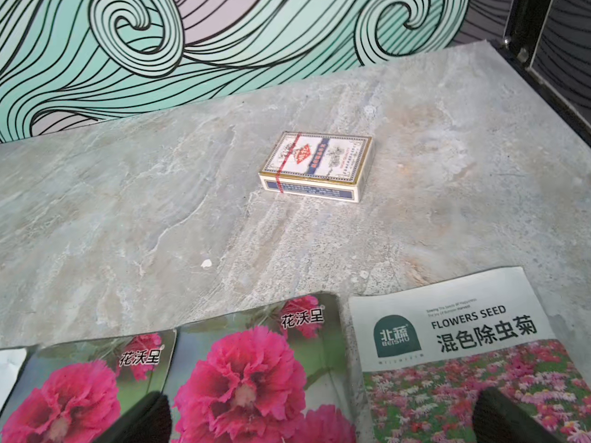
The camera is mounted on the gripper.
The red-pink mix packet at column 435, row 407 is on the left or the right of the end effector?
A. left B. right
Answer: B
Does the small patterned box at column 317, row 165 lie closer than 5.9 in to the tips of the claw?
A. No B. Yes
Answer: A
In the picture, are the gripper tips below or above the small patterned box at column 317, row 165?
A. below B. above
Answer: A
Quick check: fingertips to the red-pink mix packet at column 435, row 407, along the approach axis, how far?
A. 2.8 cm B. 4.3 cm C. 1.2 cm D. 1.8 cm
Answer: B
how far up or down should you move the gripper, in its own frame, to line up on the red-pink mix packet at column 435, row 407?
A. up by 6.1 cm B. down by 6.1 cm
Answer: B
